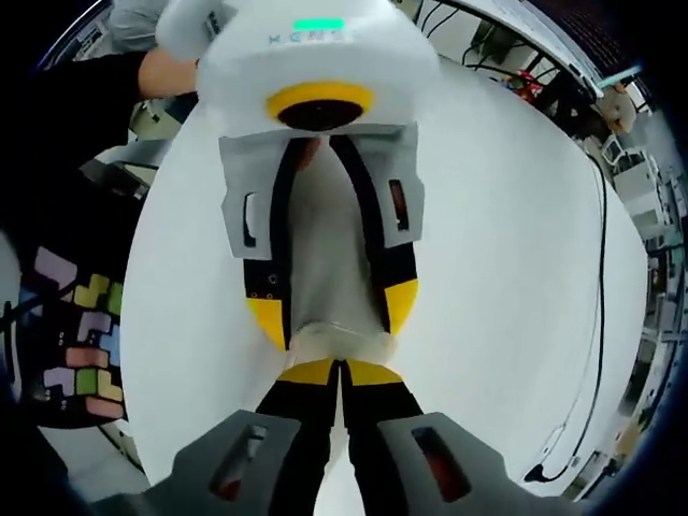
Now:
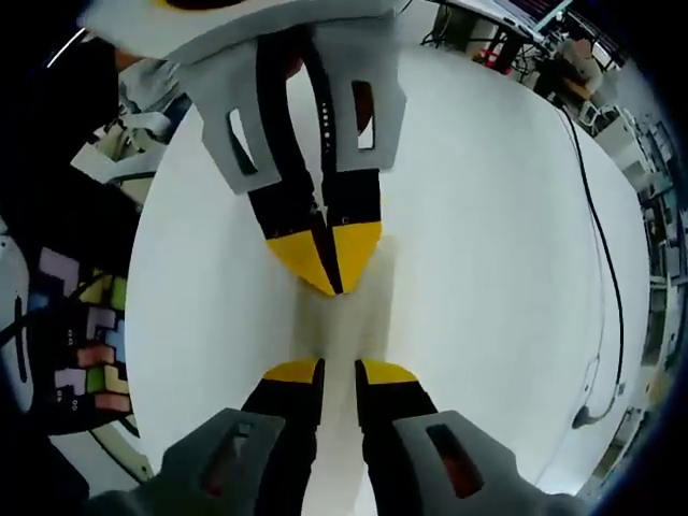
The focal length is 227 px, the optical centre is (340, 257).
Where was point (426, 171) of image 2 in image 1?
[444, 246]
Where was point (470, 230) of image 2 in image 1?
[472, 318]
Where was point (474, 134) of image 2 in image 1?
[506, 200]
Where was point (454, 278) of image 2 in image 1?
[441, 364]
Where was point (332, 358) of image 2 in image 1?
hidden
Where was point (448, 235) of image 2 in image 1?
[448, 323]
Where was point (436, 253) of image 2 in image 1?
[431, 339]
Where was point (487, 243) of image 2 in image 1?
[485, 331]
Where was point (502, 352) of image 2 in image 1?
[469, 424]
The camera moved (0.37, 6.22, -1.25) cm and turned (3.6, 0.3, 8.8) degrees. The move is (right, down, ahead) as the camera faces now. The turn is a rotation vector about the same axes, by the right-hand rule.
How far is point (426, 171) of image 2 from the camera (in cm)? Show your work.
Match in image 1: (444, 246)
Lens distortion: too large to triangulate
Depth ≈ 17.1 cm
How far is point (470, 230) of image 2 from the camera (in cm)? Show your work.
Match in image 1: (472, 318)
Lens distortion: too large to triangulate
Depth ≈ 16.1 cm
